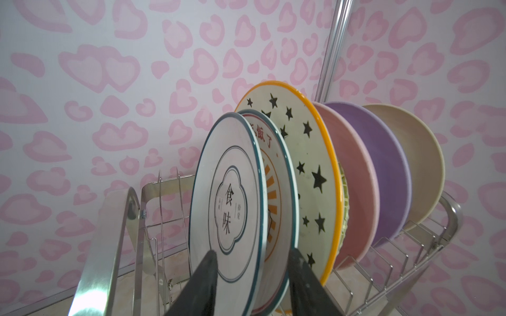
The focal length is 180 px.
**Question:** Which object is more distant from the gripper's fingertips, the dark-rimmed white plate located at column 227, row 197 or the cream plate located at column 425, row 163?
**Answer:** cream plate

**Question:** In this gripper-camera shot, is the sunburst plate located at column 274, row 191 positioned more than 10cm from the fingertips, measured point to point?
**Answer:** No.

